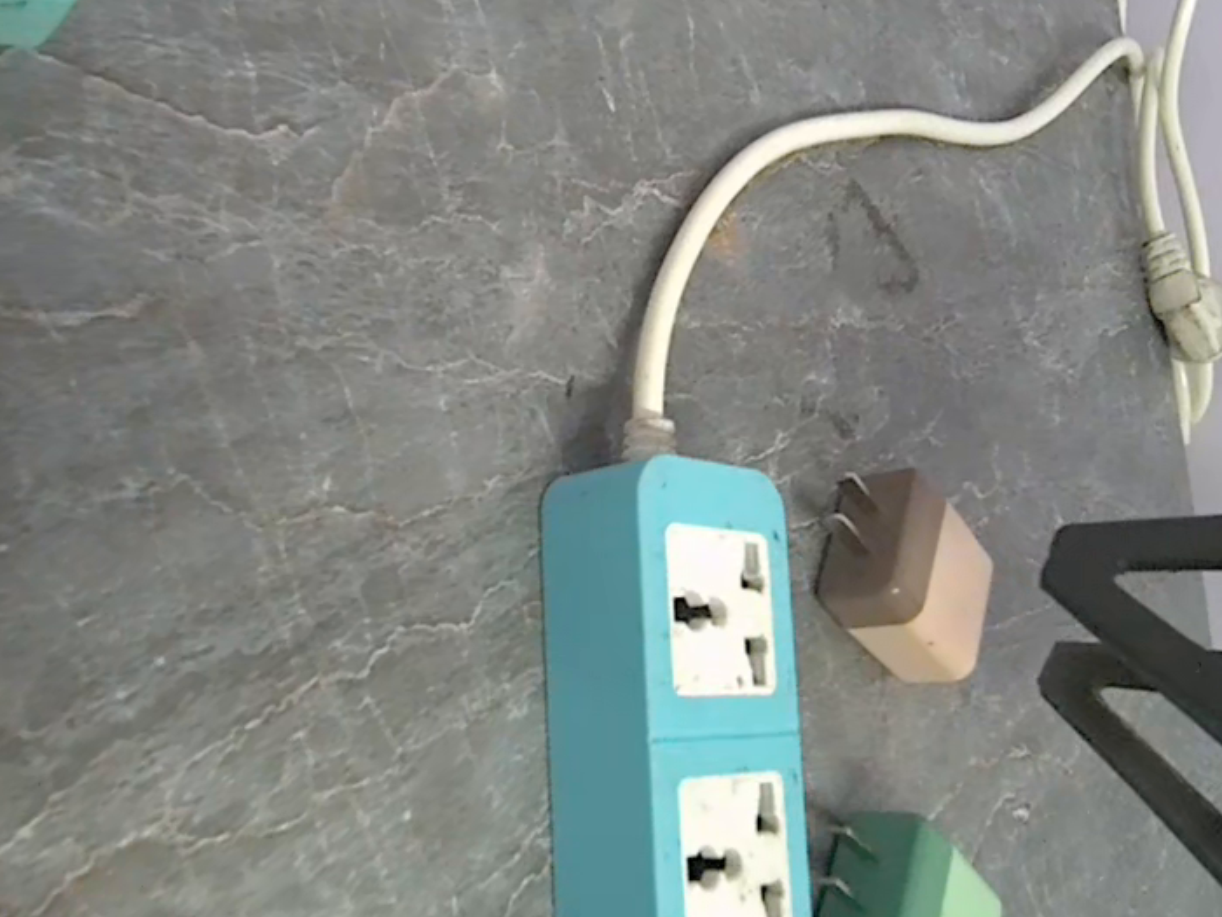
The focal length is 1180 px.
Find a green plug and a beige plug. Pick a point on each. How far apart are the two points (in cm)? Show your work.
Green plug: pixel (901, 898), depth ≈ 29.4 cm
Beige plug: pixel (901, 584), depth ≈ 31.1 cm
Difference in the image plane ≈ 7.3 cm
Depth difference = 31.1 - 29.4 = 1.7 cm
Straight-line distance = √(difference in the image plane² + depth difference²) = √(7.3² + 1.7²) = 7.5 cm
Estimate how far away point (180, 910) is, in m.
0.200
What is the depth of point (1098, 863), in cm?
41.5
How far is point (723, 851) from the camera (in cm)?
24.5
